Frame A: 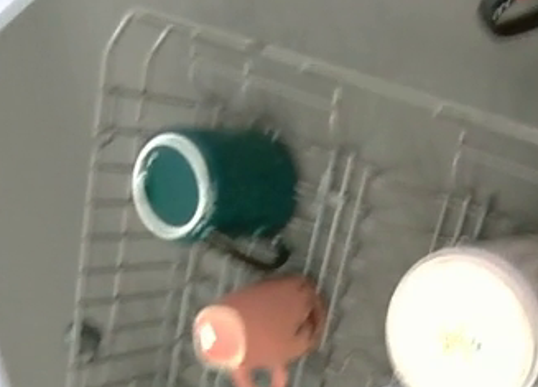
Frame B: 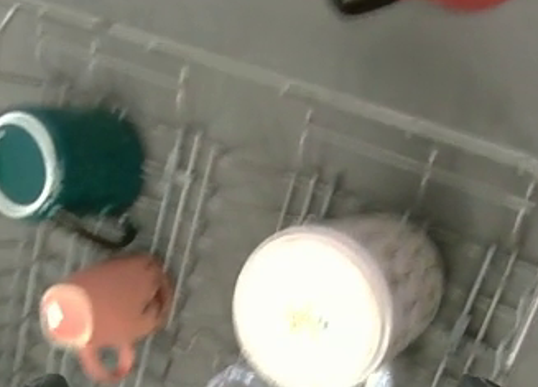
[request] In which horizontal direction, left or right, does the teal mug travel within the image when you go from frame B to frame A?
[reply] right
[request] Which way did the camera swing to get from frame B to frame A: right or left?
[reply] left
